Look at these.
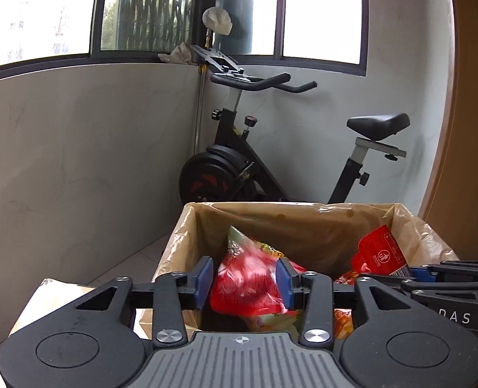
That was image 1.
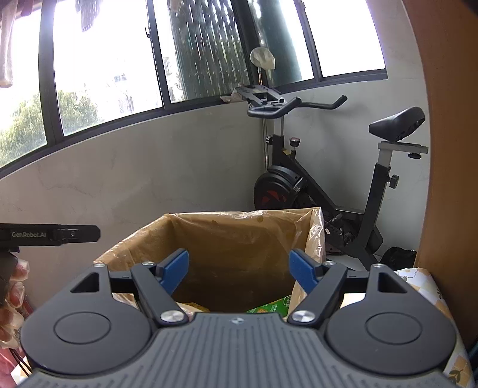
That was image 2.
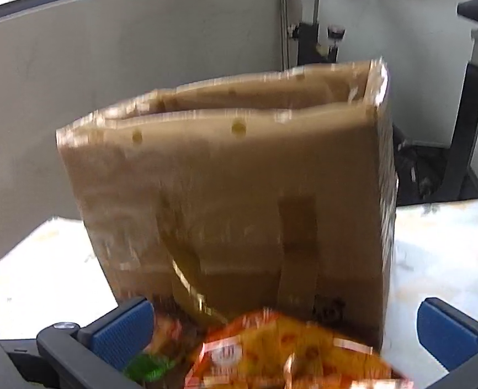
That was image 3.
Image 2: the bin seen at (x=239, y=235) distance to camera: 36.6 cm
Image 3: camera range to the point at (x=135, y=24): 128.7 cm
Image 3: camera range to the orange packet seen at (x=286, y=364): 22.7 cm
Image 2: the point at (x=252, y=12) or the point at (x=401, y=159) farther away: the point at (x=252, y=12)
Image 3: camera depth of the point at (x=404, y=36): 127.0 cm
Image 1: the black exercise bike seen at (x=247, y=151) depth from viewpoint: 102.4 cm
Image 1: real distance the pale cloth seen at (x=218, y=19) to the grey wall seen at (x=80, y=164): 99.8 cm
